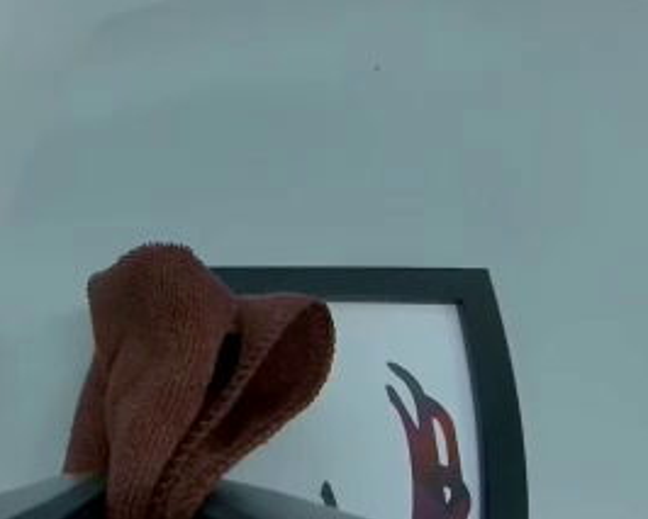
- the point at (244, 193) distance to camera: 20.1 centimeters
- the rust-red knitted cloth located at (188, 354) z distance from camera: 8.9 centimeters
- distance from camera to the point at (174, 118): 25.9 centimeters
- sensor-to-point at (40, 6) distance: 48.3 centimeters
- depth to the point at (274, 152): 22.4 centimeters
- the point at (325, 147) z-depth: 22.6 centimeters
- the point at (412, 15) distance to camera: 37.4 centimeters
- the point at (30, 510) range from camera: 4.9 centimeters
